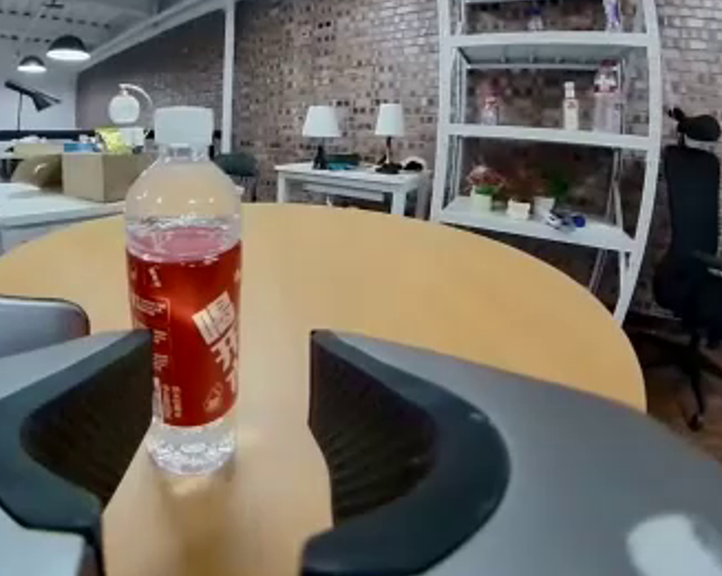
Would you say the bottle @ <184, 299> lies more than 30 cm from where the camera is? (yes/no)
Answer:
No.
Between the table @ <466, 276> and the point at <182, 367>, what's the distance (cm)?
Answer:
51.3 cm.
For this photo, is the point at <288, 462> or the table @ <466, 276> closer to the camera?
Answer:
The point at <288, 462>.
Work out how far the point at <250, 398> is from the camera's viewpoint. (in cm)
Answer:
28.7 cm.
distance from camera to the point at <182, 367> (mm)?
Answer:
166 mm.
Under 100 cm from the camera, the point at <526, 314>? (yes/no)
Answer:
Yes.
